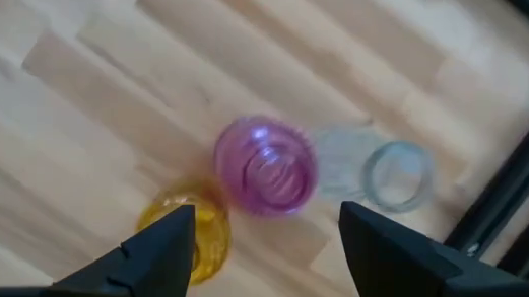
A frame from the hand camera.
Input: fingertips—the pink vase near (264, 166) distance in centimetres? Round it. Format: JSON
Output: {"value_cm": 6}
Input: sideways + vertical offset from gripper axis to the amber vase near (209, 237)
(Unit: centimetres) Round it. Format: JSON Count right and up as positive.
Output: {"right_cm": -3, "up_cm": -6}
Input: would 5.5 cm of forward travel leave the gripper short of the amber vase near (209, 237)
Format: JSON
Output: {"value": true}
